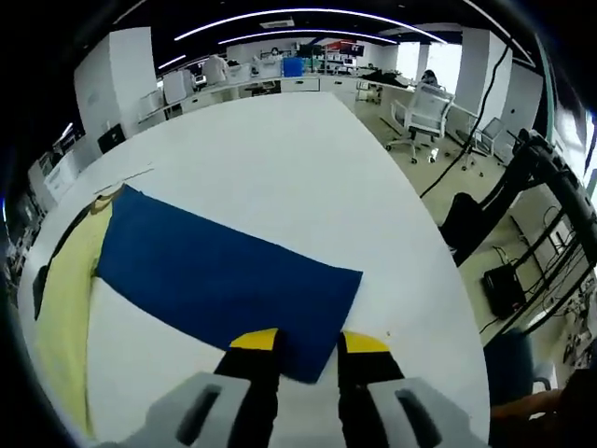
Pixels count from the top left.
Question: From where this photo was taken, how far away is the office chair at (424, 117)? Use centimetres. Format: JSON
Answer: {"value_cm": 143.8}

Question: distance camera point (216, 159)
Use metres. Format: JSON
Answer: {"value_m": 0.310}

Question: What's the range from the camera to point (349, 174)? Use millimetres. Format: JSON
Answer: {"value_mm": 260}

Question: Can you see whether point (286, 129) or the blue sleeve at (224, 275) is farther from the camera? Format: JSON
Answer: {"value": "point (286, 129)"}

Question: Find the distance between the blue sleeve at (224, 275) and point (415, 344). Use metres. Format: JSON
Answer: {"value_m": 0.170}

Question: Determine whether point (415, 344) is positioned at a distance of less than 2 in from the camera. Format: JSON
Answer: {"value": false}

